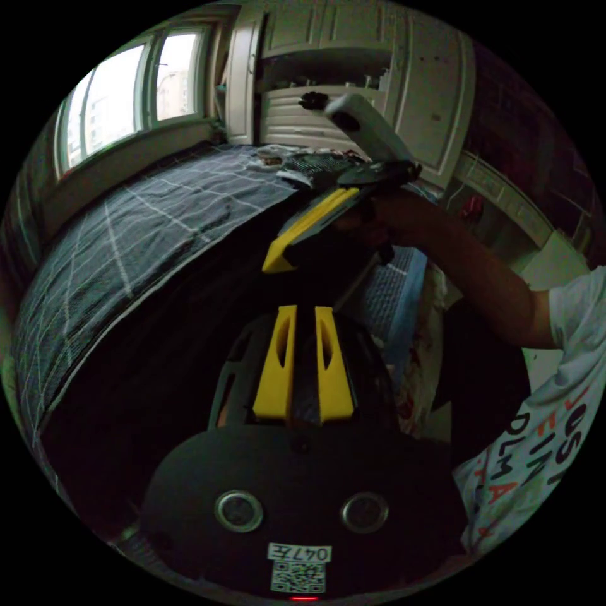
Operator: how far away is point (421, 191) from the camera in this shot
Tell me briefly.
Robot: 108.7 centimeters, roughly.
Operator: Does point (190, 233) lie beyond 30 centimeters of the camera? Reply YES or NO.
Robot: YES
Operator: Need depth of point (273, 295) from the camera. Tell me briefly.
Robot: 39.9 centimeters or so.
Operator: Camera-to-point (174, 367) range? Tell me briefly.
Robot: Somewhere near 27.2 centimeters.
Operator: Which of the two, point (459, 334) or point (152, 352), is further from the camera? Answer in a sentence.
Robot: Point (459, 334) is further.
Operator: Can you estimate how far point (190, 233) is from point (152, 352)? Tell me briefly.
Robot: Somewhere around 47.6 centimeters.
